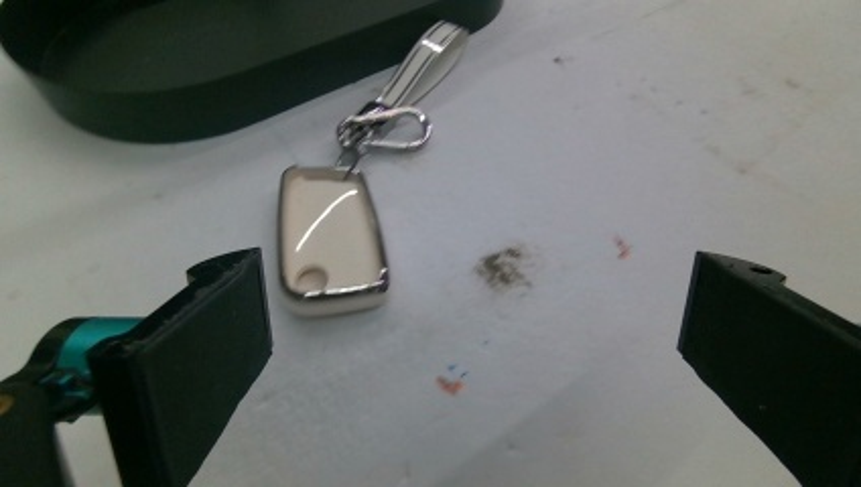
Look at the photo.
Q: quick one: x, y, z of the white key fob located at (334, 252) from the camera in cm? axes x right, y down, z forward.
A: [-3.7, 0.3, 17.0]
